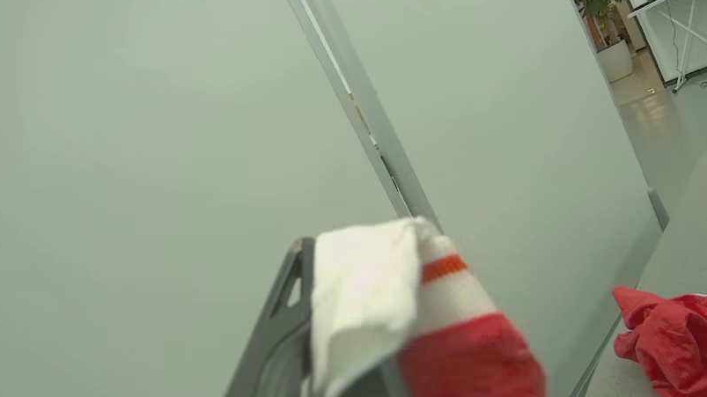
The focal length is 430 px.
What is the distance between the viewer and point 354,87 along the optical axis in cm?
75.7

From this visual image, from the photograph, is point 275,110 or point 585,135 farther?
point 585,135

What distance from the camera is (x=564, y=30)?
132.3 cm

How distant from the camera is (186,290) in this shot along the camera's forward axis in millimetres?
501

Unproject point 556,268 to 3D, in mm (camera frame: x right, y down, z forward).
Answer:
(471, 163, 1034)

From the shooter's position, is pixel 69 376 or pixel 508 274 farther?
pixel 508 274

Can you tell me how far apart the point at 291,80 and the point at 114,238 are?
1.165 ft

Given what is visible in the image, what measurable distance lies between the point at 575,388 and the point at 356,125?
2.557 ft

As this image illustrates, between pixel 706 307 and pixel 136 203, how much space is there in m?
0.639

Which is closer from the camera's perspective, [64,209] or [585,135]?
[64,209]

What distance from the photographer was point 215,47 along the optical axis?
58.8 centimetres

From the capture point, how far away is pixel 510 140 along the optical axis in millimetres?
1024

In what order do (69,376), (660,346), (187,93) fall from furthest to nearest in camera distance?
1. (187,93)
2. (660,346)
3. (69,376)

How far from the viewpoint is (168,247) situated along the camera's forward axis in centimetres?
49.6

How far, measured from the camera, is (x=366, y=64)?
78.5 cm

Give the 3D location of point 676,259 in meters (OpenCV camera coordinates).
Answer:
(0.544, 0.103, 0.759)

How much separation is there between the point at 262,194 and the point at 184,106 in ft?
0.512

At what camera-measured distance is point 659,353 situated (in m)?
0.475

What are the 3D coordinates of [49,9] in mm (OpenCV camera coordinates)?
(-346, -219, 458)

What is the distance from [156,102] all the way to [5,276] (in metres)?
0.262

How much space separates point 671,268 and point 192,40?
2.722 ft

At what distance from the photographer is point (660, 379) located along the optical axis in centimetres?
49.6

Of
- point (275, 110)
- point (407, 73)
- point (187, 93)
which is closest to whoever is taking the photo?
point (187, 93)
